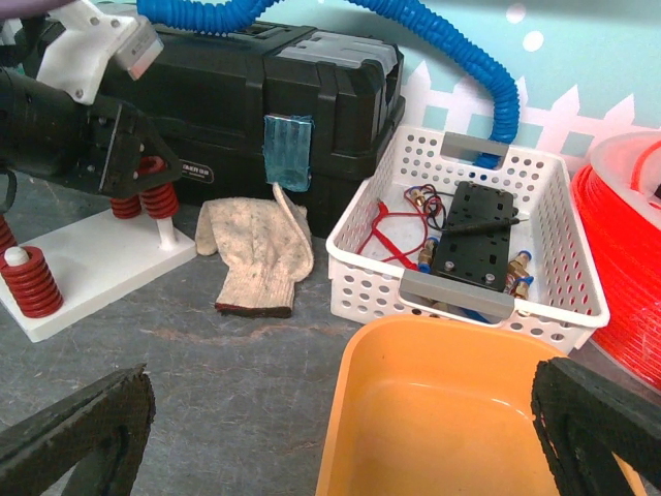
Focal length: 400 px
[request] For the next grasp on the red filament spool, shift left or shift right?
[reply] right
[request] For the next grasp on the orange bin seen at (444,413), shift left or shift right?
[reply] right
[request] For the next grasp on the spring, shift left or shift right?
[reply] left
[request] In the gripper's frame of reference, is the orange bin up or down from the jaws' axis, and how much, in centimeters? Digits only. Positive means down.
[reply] 16.8
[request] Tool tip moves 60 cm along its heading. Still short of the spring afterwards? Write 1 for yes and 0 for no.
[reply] 0
